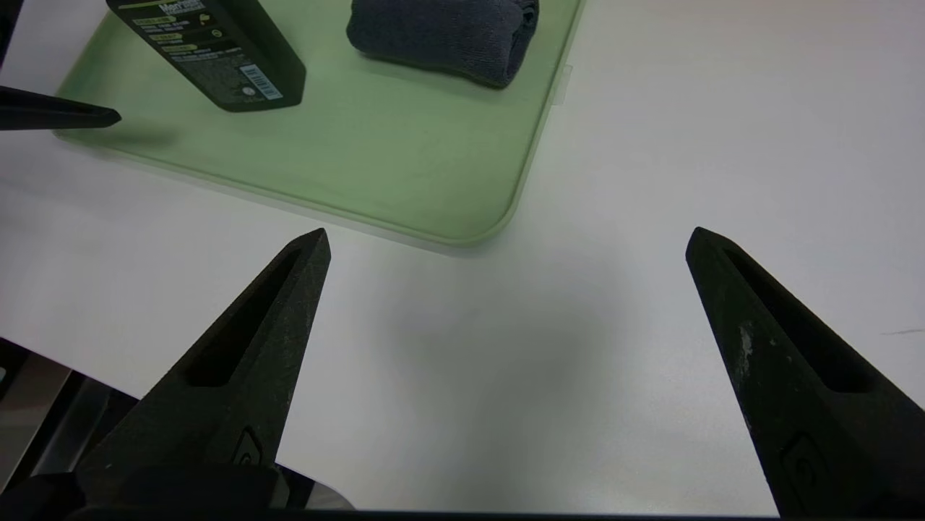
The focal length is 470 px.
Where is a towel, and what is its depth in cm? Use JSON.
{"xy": [464, 37], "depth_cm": 26.9}
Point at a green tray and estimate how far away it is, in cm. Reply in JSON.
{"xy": [399, 150], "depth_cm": 30.1}
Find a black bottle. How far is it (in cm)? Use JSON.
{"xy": [217, 37], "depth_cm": 26.8}
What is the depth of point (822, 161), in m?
0.25
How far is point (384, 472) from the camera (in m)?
0.24
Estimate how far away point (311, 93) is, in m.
0.33
